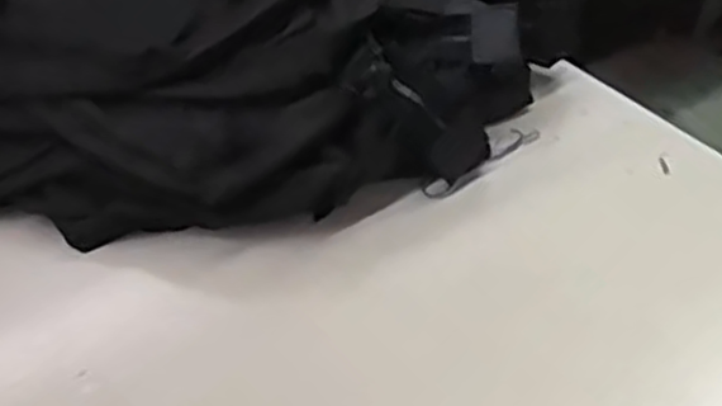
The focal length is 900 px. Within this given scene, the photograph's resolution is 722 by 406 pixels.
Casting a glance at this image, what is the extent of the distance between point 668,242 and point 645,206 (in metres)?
0.028

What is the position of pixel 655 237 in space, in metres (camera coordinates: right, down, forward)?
(0.153, 0.018, 0.470)

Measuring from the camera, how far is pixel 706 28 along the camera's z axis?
1.301 m

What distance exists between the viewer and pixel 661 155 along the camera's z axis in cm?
52.0

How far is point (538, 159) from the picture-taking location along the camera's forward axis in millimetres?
520

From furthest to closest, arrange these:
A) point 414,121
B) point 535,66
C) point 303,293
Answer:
point 535,66, point 414,121, point 303,293

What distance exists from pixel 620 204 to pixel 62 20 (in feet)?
1.067

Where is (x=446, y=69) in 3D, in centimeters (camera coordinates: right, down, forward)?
(4.7, -7.3, 49.6)

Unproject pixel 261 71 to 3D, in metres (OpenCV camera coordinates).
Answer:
(-0.051, -0.068, 0.470)

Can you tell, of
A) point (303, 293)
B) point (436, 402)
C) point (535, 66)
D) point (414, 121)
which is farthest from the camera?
point (535, 66)

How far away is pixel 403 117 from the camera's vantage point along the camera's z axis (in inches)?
18.96

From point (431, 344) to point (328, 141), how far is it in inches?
4.67

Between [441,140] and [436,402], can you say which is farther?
[441,140]

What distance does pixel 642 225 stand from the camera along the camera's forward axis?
18.73 inches

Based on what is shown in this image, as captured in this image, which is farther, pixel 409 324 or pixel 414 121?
pixel 414 121

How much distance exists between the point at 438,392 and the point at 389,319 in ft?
0.154

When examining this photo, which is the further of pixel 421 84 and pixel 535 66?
pixel 535 66

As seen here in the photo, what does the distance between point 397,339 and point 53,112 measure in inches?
8.49

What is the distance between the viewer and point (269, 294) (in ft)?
1.440

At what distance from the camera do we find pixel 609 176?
505 mm

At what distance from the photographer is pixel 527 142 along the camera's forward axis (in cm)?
53.0

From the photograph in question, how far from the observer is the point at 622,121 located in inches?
21.47

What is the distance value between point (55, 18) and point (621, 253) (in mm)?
337
